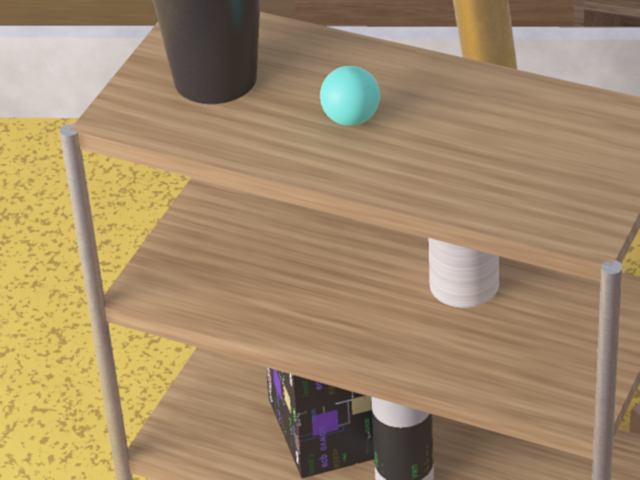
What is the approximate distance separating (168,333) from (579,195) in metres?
0.338

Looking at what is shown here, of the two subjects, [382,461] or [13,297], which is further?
[13,297]

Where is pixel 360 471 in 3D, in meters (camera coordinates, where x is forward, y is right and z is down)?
(1.721, 0.031, 0.176)

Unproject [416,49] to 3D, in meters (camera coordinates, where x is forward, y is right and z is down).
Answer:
(1.577, 0.067, -0.133)

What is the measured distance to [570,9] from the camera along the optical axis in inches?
142.77

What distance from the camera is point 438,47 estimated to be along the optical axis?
88.90 inches

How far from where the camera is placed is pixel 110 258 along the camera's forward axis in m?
2.185

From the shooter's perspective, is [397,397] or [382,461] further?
[382,461]

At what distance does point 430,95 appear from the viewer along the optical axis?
153.8cm

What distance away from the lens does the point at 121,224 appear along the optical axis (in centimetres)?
222.2

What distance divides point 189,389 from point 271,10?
231.1cm

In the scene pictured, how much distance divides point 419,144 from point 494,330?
0.170 m

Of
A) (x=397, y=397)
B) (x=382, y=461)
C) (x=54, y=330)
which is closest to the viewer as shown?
(x=397, y=397)

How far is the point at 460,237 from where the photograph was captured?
4.721 feet

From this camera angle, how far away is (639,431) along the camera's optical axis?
1946 mm

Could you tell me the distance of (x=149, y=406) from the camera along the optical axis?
203.3cm

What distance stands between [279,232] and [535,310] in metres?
0.207

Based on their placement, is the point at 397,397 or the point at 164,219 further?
the point at 164,219

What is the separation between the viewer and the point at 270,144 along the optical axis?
1.507m

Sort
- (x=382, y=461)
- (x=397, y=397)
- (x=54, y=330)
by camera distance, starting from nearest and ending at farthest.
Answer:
(x=397, y=397) < (x=382, y=461) < (x=54, y=330)

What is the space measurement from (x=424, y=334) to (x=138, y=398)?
510 millimetres

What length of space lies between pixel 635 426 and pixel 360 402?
36.0 cm

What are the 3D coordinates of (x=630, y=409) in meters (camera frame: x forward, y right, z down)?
(2.000, 0.275, 0.150)
